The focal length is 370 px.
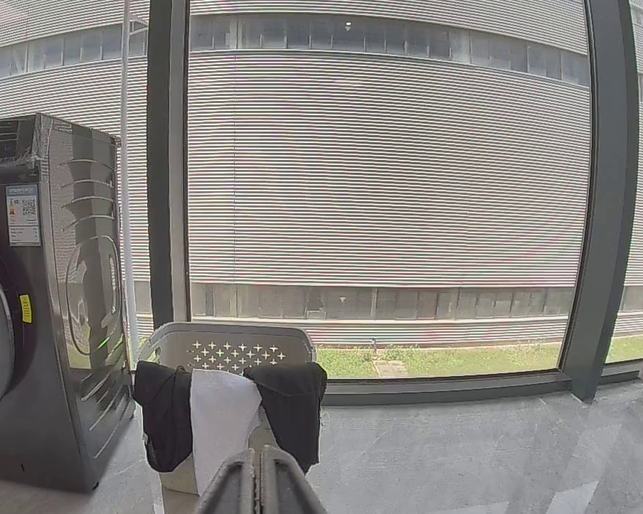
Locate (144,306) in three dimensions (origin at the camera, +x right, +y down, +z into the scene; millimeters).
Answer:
(-544, 154, 1055)

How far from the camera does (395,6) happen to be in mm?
1013

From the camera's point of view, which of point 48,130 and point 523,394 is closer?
point 48,130

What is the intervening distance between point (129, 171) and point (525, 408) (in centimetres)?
150.0

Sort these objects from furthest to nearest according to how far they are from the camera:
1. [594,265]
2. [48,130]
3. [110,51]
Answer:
[594,265] > [110,51] > [48,130]

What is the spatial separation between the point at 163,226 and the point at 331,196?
0.49 metres

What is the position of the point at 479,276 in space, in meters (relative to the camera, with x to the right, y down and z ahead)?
(0.531, 0.066, 1.220)

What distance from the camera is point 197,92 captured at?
3.281 ft

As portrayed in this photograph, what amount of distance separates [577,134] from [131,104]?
1508mm

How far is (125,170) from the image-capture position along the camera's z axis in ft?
3.15

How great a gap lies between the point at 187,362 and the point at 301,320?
0.40m

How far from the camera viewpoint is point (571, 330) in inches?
51.14

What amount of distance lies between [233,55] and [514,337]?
1.34 m

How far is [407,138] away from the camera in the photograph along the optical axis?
110.8 centimetres

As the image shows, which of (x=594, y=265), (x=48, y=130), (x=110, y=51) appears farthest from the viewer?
(x=594, y=265)

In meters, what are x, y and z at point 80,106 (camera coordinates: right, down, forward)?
(-0.753, -0.488, 0.970)

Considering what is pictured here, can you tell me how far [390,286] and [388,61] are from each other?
0.70 metres

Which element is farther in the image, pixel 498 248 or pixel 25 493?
pixel 498 248

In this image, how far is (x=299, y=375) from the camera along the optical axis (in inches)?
26.37

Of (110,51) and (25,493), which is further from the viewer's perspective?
(110,51)

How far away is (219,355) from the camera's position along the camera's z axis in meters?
0.91

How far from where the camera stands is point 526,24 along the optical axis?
108.1 centimetres

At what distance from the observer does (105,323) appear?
800 mm
